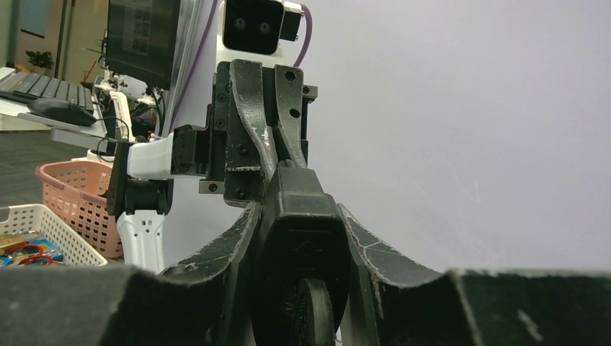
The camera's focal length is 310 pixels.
the spot at (563, 176) camera distance	58 centimeters
measured depth of the spot at (271, 99)	21 centimeters
distance camera to the spot at (453, 21)	58 centimeters
the spot at (467, 30) range from camera	58 centimeters
